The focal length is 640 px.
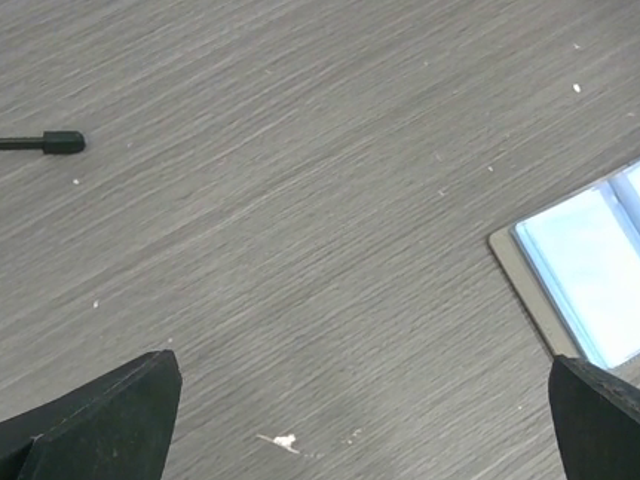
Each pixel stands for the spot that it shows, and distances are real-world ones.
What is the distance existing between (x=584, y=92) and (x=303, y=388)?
25.0 cm

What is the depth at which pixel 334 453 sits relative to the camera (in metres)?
0.334

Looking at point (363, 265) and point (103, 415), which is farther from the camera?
point (363, 265)

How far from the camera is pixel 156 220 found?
0.372m

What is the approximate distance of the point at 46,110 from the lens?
15.44 inches

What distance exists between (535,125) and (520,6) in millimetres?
83

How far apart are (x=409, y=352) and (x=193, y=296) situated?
0.123m

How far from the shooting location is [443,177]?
379 millimetres

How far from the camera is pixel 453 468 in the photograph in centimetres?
33.1

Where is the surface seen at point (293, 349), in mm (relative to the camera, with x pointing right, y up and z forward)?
(-14, -60, 350)

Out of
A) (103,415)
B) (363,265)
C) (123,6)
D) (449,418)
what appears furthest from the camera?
(123,6)

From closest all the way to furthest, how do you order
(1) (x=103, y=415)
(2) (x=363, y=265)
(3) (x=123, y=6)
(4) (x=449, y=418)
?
(1) (x=103, y=415), (4) (x=449, y=418), (2) (x=363, y=265), (3) (x=123, y=6)

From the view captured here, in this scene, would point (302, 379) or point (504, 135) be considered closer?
point (302, 379)

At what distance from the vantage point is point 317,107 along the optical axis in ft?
1.285

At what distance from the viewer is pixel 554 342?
0.346 meters

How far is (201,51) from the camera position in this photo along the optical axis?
403 mm

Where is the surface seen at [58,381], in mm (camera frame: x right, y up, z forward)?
(-138, -75, 347)

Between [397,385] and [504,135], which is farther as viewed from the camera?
[504,135]

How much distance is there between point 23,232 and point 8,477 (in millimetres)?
316

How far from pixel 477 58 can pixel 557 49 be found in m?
0.053

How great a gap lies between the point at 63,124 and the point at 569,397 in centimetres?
34.3

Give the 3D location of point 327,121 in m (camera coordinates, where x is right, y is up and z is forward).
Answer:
(0.005, 0.070, 0.389)

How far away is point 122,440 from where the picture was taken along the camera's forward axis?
0.116m
